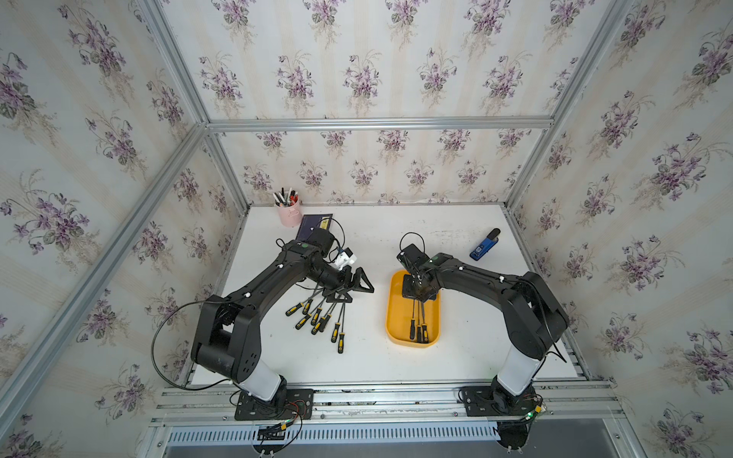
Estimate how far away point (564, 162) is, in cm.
95.8
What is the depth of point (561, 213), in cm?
98.4
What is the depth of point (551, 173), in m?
1.020
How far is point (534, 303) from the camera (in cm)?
53.8
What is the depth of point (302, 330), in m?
0.881
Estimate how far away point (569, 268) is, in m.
0.938
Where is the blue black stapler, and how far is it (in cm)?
(491, 239), 105.0 cm
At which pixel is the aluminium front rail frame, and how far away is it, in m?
(581, 402), 0.766 m
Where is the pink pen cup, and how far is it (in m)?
(288, 204), 1.055 m
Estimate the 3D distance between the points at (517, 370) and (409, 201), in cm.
81.7
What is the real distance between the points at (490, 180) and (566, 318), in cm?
80.9
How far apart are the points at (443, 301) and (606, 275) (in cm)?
46.4
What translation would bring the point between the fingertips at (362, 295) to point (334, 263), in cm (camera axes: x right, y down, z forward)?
-7.8, -9.6, -1.8
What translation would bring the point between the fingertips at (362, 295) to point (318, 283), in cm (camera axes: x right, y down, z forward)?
-11.1, -5.0, -7.2
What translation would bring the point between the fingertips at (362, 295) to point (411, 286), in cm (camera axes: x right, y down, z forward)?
14.3, -2.3, 2.3
